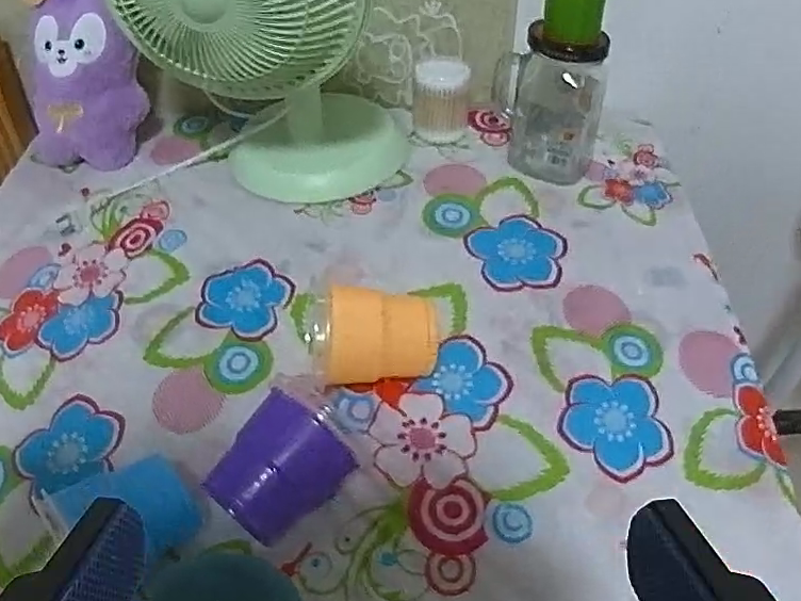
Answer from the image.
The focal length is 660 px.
To place the purple plush toy at the purple cup, the robot would have to move it horizontally to the right in the image.
As the camera sees it, getting the purple cup near (285, 461) to the small container near (558, 96) takes a move of 20.3 centimeters to the right, 27.1 centimeters up and 18.5 centimeters forward.
Vertical direction in the photo, the purple plush toy to the purple cup: down.
depth from camera, the purple cup vs the purple plush toy: closer
